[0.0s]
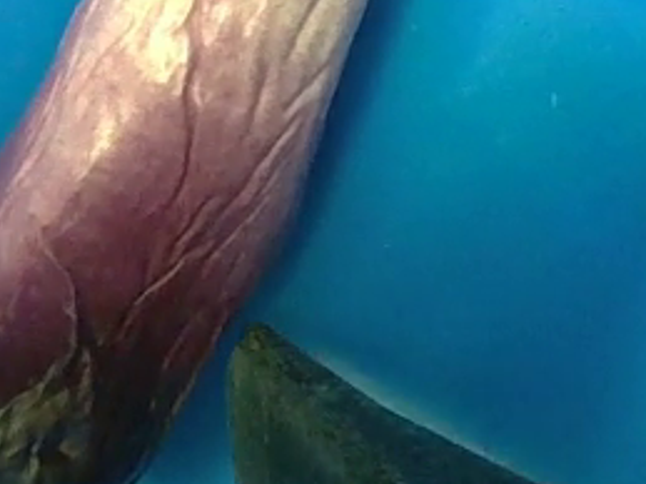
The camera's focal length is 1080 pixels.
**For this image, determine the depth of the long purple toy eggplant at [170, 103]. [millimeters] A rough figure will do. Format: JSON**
{"value_mm": 119}

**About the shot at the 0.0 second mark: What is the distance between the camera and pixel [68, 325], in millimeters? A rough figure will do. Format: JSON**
{"value_mm": 129}

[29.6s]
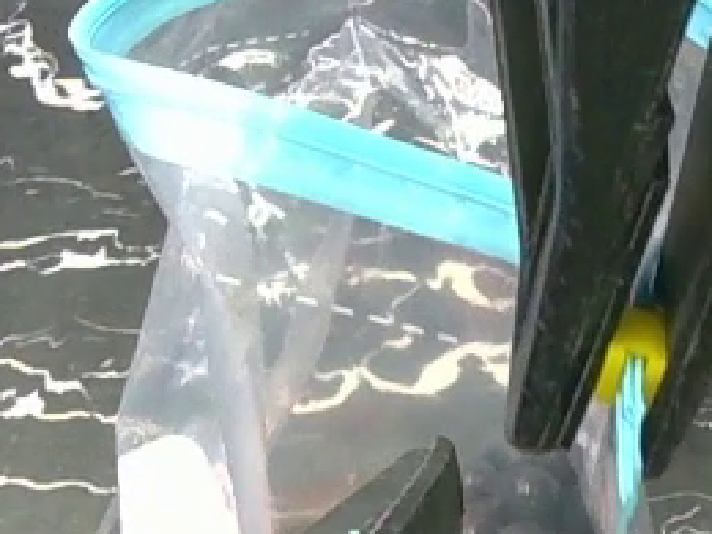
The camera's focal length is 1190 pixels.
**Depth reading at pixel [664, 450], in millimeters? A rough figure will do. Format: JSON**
{"value_mm": 156}

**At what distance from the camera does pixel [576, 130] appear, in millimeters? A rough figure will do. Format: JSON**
{"value_mm": 131}

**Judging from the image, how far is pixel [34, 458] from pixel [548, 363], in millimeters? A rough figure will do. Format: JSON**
{"value_mm": 301}

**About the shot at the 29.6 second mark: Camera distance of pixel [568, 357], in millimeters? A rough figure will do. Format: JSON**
{"value_mm": 148}

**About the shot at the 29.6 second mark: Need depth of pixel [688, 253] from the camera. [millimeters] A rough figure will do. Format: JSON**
{"value_mm": 146}

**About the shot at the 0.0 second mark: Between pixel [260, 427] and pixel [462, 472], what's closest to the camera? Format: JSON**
{"value": "pixel [462, 472]"}

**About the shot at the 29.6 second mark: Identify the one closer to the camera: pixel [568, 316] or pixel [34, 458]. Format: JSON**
{"value": "pixel [568, 316]"}

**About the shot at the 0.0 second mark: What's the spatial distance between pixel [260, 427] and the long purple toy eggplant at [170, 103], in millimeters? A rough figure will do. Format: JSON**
{"value_mm": 41}

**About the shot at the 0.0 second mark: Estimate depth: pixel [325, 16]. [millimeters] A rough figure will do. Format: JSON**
{"value_mm": 119}

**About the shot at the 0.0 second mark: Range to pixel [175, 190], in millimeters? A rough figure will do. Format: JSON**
{"value_mm": 123}

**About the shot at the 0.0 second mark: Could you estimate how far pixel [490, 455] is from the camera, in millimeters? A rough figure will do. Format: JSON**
{"value_mm": 147}

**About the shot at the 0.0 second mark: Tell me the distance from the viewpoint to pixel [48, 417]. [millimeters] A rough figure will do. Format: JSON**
{"value_mm": 134}

